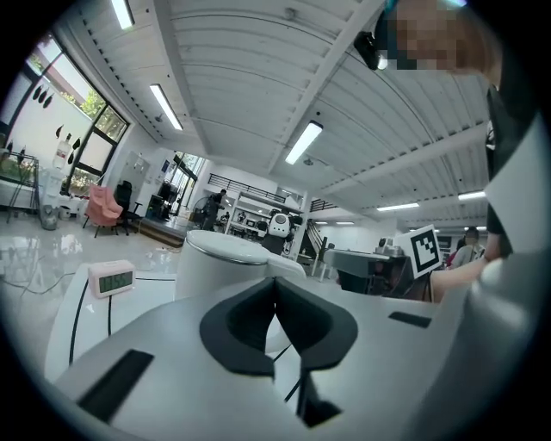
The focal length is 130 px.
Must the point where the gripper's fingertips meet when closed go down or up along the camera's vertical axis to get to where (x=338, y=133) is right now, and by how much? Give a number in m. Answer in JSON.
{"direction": "up", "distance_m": 1.418}

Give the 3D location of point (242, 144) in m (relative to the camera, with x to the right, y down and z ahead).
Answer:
(-0.757, -1.754, 2.863)

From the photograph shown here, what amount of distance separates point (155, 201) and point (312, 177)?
514.4 cm

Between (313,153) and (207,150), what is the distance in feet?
9.408

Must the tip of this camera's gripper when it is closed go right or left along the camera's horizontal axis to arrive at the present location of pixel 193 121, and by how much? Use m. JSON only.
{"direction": "left", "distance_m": 1.649}

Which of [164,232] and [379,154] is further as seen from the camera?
[164,232]

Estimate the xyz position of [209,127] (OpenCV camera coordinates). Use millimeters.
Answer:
(-1426, -2001, 2385)

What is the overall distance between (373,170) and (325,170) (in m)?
1.106

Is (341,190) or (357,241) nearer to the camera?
(341,190)

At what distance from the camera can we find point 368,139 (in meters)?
1.652

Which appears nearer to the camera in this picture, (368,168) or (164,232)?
(368,168)

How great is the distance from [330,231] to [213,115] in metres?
6.427

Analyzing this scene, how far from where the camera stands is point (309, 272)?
3.934 meters

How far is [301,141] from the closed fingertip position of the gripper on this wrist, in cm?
212.8

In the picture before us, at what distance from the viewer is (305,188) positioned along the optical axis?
160.43 inches

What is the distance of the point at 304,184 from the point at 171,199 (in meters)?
5.051

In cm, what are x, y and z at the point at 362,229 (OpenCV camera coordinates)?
(385.6, 56.0, 496.0)

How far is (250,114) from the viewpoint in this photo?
188.0 cm

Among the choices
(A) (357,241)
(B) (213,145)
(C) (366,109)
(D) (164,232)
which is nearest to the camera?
(C) (366,109)

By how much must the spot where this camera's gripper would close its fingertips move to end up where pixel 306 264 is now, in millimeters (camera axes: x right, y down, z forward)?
(1058, 1497, 3841)

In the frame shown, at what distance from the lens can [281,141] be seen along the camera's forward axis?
222.2 centimetres

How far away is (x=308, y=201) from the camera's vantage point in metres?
4.042

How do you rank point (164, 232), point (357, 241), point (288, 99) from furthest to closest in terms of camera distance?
point (357, 241) → point (164, 232) → point (288, 99)

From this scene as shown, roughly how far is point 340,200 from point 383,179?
1.883 meters

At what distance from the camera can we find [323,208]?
18.183ft

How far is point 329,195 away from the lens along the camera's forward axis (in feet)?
13.727

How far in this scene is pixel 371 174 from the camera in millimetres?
2258
